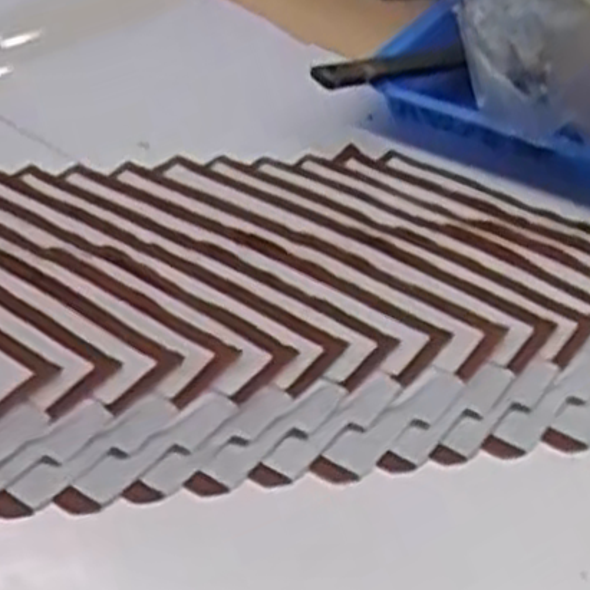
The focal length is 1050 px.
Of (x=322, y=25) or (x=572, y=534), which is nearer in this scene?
(x=572, y=534)

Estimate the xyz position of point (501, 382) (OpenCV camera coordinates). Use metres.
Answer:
(0.098, 0.042, 0.491)

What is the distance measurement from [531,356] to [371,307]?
8.3cm

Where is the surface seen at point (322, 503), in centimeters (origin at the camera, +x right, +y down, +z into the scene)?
(1.2, 8.8, 44.1)

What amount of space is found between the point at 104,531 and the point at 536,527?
0.579ft

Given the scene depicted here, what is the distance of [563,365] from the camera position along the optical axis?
0.50 meters

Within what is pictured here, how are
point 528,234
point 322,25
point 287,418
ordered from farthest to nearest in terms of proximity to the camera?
1. point 322,25
2. point 528,234
3. point 287,418

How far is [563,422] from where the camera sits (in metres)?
0.47

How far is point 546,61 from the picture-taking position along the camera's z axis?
600mm

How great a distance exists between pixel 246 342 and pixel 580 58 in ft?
0.87

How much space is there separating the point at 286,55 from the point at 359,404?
16.56 inches

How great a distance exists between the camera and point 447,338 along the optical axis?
508mm

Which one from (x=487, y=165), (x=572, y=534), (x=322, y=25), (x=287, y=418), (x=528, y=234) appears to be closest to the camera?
(x=572, y=534)

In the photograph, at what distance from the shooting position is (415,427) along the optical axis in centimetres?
47.0

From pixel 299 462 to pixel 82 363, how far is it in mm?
110

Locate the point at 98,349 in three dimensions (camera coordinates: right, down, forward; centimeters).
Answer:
(-9.2, 2.6, 50.4)

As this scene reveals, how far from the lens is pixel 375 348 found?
0.50 meters

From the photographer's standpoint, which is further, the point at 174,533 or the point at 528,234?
the point at 528,234

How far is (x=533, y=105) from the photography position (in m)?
0.61

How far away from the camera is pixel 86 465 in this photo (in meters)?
0.45

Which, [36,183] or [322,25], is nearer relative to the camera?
[36,183]

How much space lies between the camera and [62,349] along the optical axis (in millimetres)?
495

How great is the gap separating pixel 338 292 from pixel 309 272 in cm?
2.5
